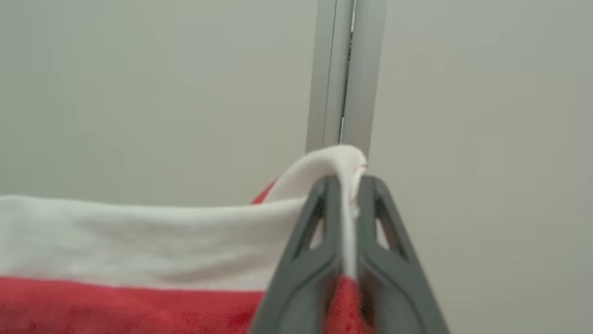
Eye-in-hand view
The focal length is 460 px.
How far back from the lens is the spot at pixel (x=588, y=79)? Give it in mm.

416 millimetres

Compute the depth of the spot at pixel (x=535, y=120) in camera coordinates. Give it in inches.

17 inches

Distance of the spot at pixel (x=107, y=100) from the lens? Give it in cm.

56 centimetres

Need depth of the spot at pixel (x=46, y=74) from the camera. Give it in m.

0.57 metres

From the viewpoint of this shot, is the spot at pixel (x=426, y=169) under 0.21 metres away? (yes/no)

No

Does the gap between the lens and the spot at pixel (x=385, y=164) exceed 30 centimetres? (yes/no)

Yes

